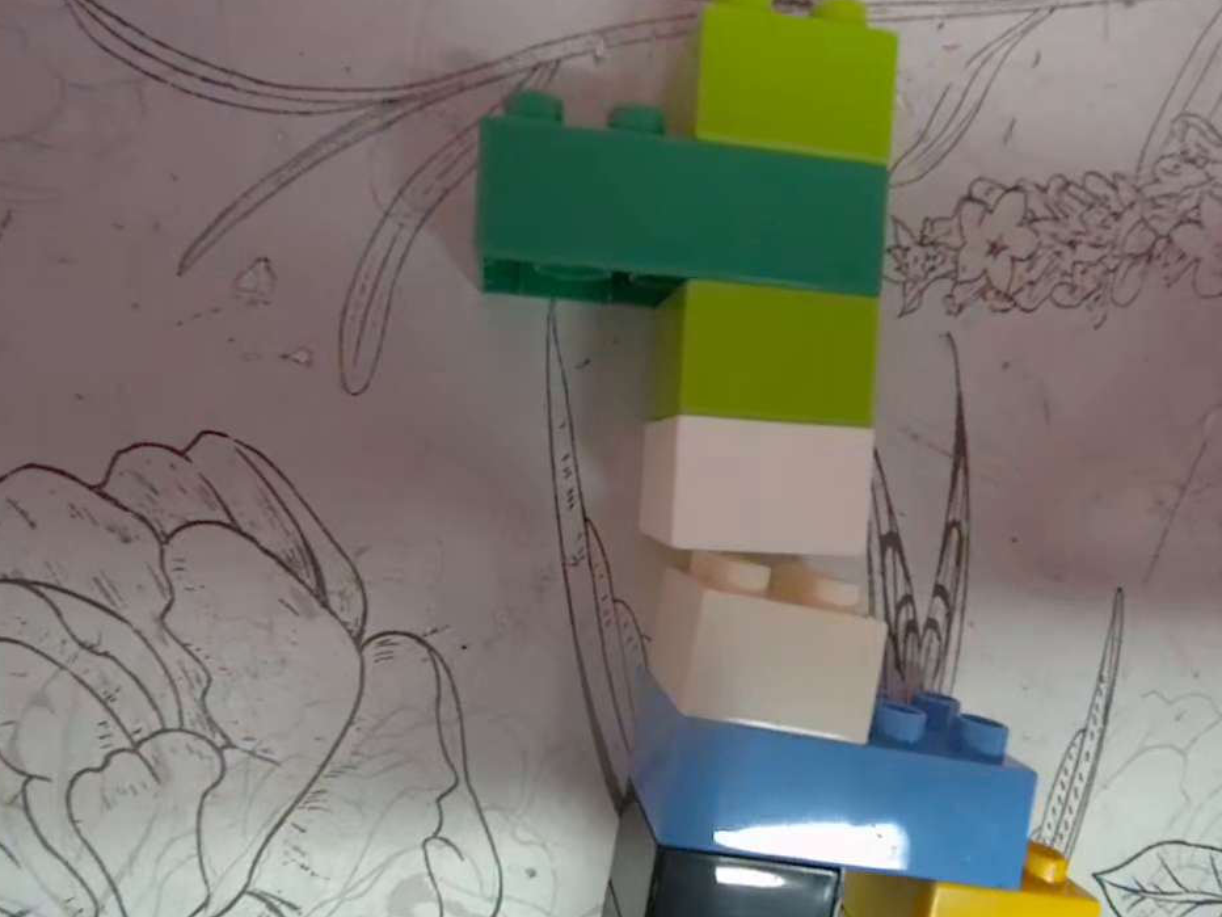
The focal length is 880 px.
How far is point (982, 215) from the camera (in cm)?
17.5
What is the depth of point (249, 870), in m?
0.158
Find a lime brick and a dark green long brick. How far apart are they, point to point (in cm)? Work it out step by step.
Lime brick: pixel (762, 352), depth ≈ 13.7 cm
Dark green long brick: pixel (623, 210), depth ≈ 13.2 cm
Gap across the image ≈ 2.8 cm
Depth gap = 13.7 − 13.2 = 0.5 cm
Straight-line distance = √(gap across the image² + depth gap²) = √(2.8² + 0.5²) = 2.8 cm
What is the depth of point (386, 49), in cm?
15.4
